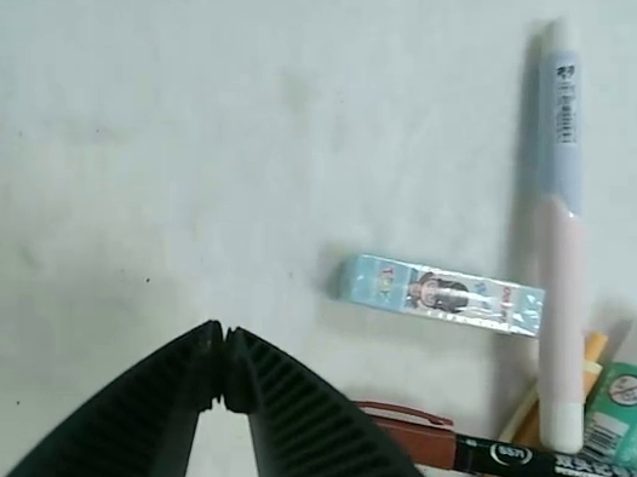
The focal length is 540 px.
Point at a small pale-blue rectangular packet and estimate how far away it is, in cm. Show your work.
Position in the image: (385, 283)
Edges: (340, 275), (540, 313)
Span in pixels = √((540 - 340)² + (313 - 275)²) = 204 px
Actual span ≈ 6.3 cm
Distance = focal length · actual span / span in pixels = 540 · 6.3 / 204 = 16.7 cm
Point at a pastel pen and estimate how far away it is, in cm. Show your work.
Position in the image: (560, 240)
Edges: (561, 19), (561, 450)
Span in pixels = 450 - 19 = 431 px
Actual span ≈ 14.8 cm
Distance = focal length · actual span / span in pixels = 540 · 14.8 / 431 = 18.5 cm
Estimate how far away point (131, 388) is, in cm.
10.5
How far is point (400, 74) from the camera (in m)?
0.193
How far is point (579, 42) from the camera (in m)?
0.196
